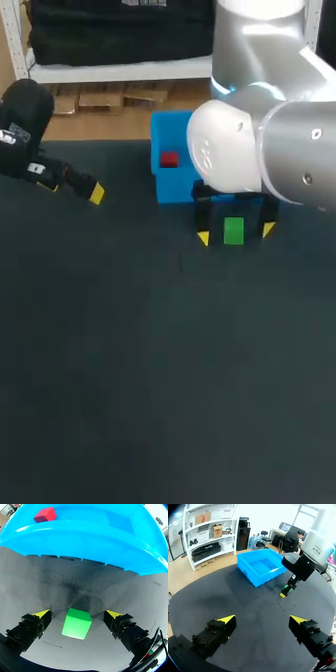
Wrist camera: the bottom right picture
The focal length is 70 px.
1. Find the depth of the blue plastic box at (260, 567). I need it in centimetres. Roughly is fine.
Close to 38 cm.
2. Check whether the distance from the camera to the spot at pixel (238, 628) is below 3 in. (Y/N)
N
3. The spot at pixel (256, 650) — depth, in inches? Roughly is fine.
Approximately 6 in.
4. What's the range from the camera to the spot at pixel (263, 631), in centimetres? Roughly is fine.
Somewhere near 20 cm.
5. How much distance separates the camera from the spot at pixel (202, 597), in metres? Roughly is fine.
Roughly 0.25 m from the viewpoint.
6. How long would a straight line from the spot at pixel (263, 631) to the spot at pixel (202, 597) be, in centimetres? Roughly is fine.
Estimated: 26 cm.
